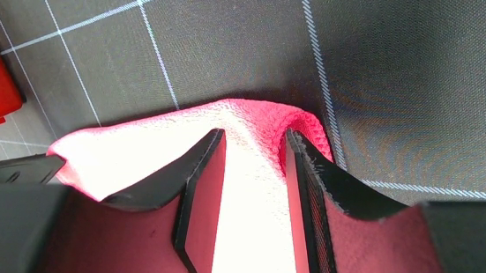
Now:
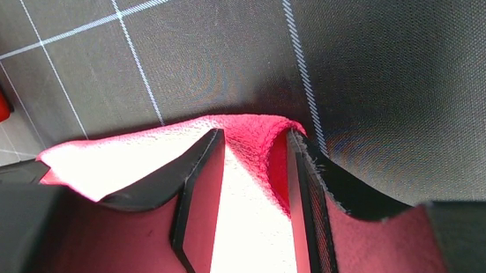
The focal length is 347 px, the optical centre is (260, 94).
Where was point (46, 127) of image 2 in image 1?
[58, 116]
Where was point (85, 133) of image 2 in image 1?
[99, 120]
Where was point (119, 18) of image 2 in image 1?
[139, 4]
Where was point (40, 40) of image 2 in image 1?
[58, 29]
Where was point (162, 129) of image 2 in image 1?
[180, 112]
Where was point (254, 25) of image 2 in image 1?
[271, 8]
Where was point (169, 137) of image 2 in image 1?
[188, 119]
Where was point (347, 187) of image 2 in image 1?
on the gripper
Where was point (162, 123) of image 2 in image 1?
[177, 107]
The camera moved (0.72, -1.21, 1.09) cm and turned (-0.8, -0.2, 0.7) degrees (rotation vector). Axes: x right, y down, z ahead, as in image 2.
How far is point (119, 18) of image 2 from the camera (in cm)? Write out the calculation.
Match in image 1: (139, 4)
Lens distortion: small
With the camera's turn undone = (139, 4) rotated by (0.8, 0.2, -0.7) degrees = (139, 0)
Shift in x = 139 - 119 = 20 px
Pixels from centre = 139 - 260 = -121 px
Depth = (focal length * move right - pixels from centre * move ahead) / shift = (347 * 0.72 - (-121) * 1.09) / 20 = (249.84 - (-131.89)) / 20 = 381.73 / 20 = 19.1 cm
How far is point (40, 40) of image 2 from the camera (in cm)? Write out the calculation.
Match in image 1: (58, 29)
Lens distortion: small
With the camera's turn undone = (58, 29) rotated by (0.8, 0.2, -0.7) degrees = (58, 27)
Shift in x = 58 - 40 = 18 px
Pixels from centre = 58 - 260 = -202 px
Depth = (focal length * move right - pixels from centre * move ahead) / shift = (347 * 0.72 - (-202) * 1.09) / 18 = (249.84 - (-220.18)) / 18 = 470.02 / 18 = 26.1 cm
